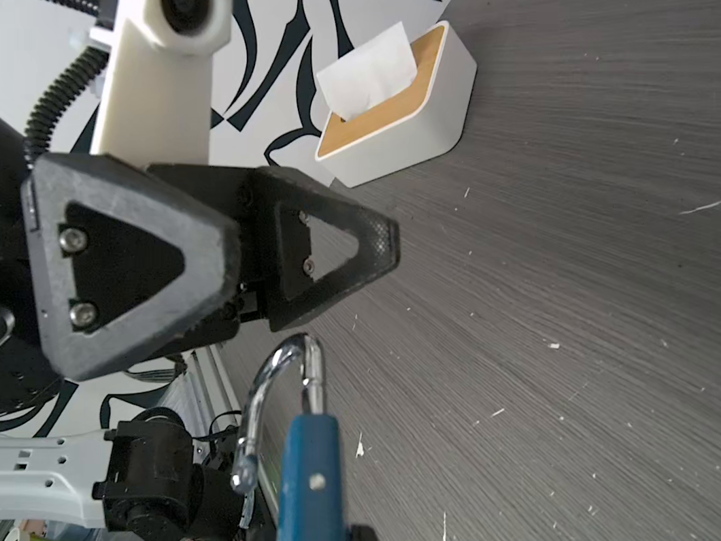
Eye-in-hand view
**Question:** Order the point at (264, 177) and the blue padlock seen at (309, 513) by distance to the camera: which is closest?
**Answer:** the blue padlock seen at (309, 513)

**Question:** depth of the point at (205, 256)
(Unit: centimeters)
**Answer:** 10.1cm

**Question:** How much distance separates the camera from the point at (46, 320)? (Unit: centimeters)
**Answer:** 13.1cm

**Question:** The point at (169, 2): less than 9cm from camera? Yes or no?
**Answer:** no

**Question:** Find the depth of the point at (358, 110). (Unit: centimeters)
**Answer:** 56.2cm

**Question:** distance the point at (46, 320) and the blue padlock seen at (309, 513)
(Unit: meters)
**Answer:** 0.106m

